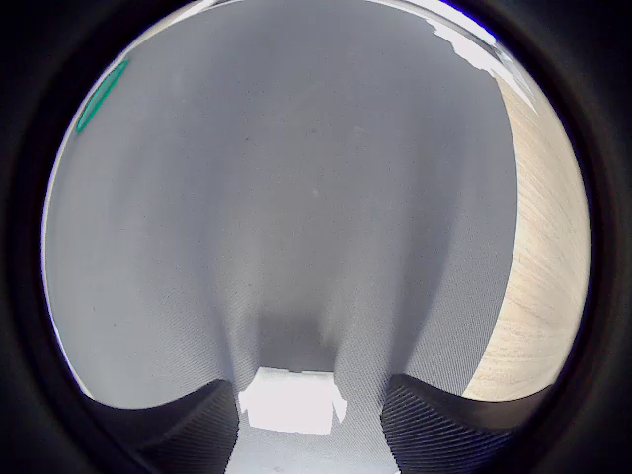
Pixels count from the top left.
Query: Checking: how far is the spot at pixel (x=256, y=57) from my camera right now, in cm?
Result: 8.5 cm
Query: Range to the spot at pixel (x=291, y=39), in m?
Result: 0.085 m
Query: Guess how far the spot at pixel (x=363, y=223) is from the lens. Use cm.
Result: 8.5 cm
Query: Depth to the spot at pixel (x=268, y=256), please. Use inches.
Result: 3.3 in
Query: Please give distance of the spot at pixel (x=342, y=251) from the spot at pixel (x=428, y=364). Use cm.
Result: 5.3 cm
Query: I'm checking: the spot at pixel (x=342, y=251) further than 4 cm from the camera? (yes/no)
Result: yes
